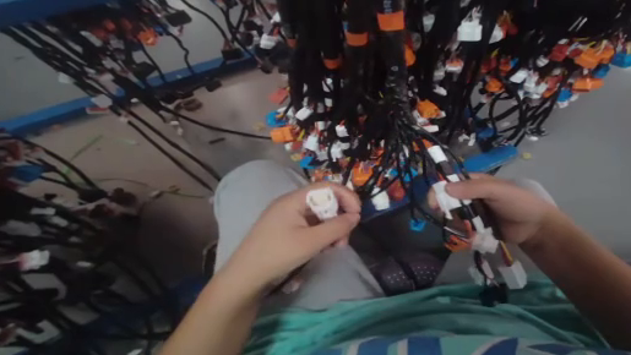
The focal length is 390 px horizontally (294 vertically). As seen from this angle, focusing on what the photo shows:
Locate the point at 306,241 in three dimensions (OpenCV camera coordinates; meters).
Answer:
(-0.005, 0.060, 0.294)

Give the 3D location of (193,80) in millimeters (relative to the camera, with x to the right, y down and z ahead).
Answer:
(-304, -328, 1010)

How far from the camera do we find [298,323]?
0.379 metres

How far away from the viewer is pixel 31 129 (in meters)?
1.150

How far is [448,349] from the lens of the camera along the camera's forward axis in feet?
0.647

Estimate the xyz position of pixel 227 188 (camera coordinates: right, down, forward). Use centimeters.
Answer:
(-11.7, 1.7, 56.7)

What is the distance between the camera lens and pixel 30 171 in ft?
2.103

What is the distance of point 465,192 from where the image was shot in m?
0.292

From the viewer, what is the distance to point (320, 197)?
285 mm

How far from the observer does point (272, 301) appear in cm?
39.5

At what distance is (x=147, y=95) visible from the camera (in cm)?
100.5

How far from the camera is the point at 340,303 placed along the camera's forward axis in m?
0.411
